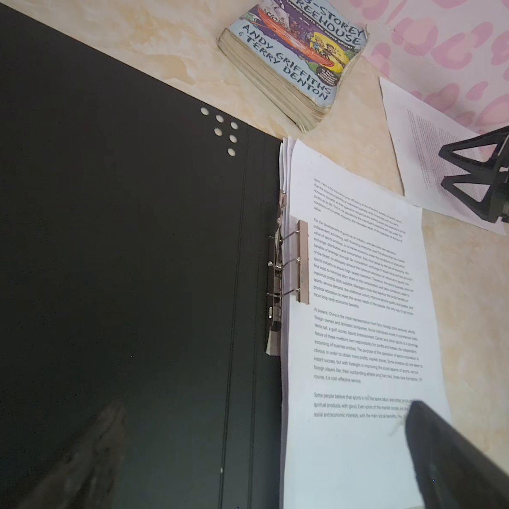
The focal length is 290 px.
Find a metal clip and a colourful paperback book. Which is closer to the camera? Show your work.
Metal clip: at (300, 260), depth ~ 23.5 cm
Colourful paperback book: at (298, 57), depth ~ 32.0 cm
Compare the depths: 23.5 < 32.0
Answer: metal clip
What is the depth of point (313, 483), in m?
0.207
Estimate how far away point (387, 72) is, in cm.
49.9
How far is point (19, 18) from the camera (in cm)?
20.3
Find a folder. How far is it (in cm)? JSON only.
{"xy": [43, 264], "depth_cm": 16.7}
